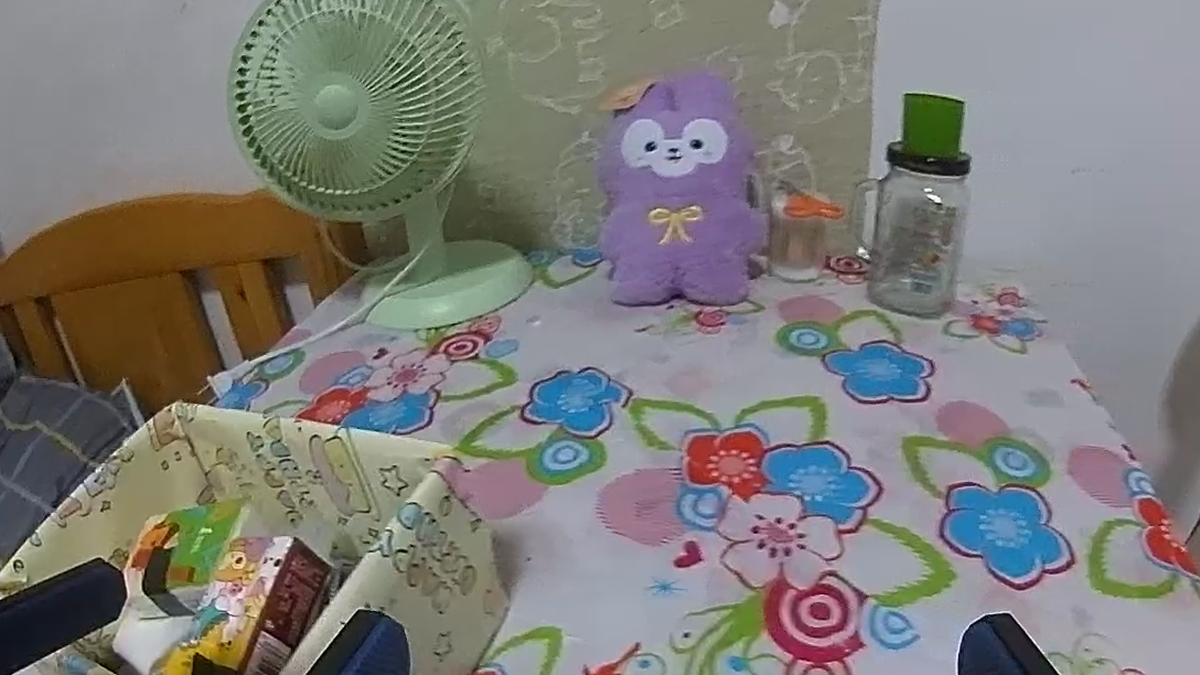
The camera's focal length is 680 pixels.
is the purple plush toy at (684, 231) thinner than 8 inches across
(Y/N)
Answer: Y.
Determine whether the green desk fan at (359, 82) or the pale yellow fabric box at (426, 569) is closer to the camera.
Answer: The pale yellow fabric box.
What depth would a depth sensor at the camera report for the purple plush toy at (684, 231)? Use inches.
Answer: 21.7 inches.
